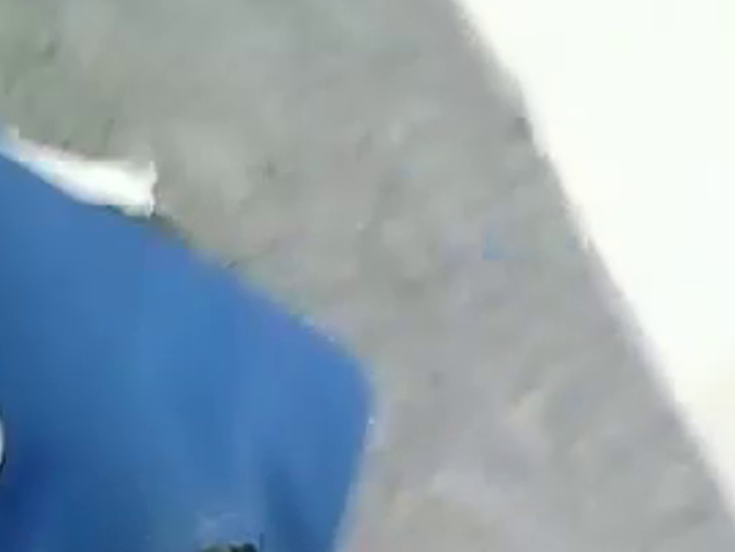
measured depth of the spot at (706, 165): 36 centimetres.
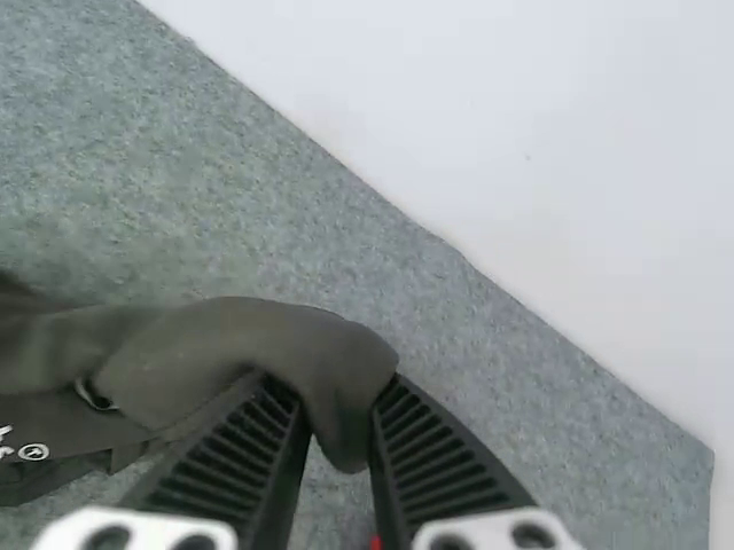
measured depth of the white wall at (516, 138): 41 centimetres.
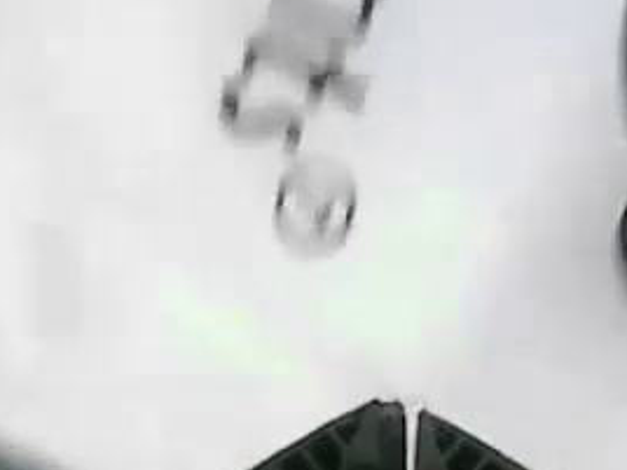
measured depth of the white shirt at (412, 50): 17 centimetres.
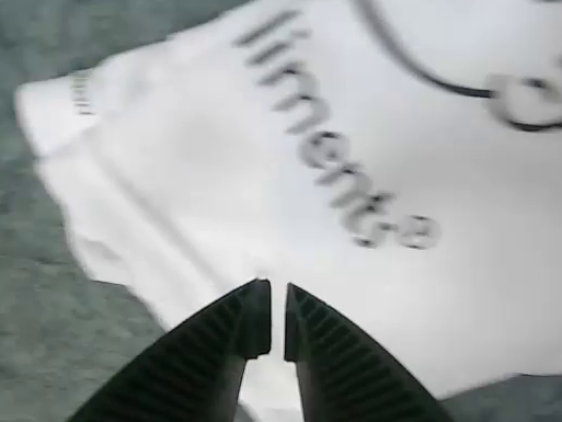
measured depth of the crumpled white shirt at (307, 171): 18 centimetres.
